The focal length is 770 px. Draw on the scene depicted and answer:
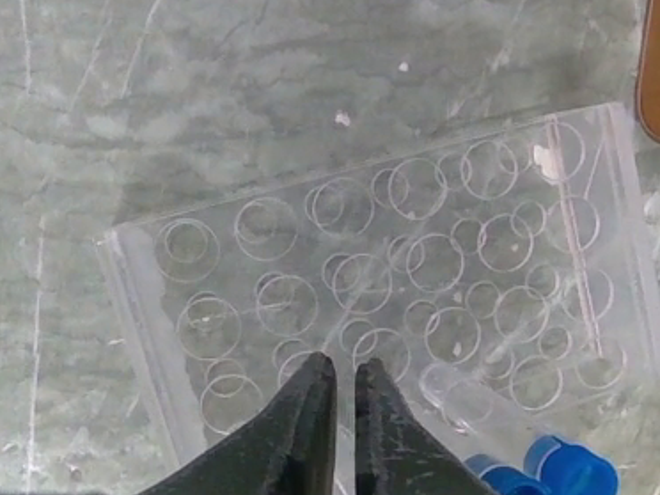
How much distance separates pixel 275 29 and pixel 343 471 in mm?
125

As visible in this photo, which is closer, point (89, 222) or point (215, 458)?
point (215, 458)

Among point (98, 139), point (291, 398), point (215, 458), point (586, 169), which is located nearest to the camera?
point (215, 458)

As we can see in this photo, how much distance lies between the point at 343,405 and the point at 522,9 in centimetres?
12.6

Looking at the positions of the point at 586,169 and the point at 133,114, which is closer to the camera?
the point at 133,114

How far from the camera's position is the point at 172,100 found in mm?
207

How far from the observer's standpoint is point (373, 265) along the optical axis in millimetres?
219

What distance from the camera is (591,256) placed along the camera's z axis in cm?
23.1

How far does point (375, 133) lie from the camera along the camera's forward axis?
21.7 centimetres

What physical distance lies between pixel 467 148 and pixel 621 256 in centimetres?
6.1

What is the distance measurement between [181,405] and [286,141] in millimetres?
78

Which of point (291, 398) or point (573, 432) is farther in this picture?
point (573, 432)

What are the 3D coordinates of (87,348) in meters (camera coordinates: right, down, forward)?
(-0.064, 0.027, 0.208)

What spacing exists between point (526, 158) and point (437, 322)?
0.180 feet

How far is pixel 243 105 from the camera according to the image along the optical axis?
0.689ft

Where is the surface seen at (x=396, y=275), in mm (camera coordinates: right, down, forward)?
(20, 8, 221)

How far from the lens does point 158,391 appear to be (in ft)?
0.69

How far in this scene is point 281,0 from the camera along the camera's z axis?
0.689 feet

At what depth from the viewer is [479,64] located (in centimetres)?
22.0

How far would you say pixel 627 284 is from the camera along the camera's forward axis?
9.21 inches

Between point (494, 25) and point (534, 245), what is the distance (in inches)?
2.57

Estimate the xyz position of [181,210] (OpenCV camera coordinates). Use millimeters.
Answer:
(-39, -10, 209)

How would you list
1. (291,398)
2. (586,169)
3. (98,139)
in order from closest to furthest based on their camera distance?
(291,398) → (98,139) → (586,169)
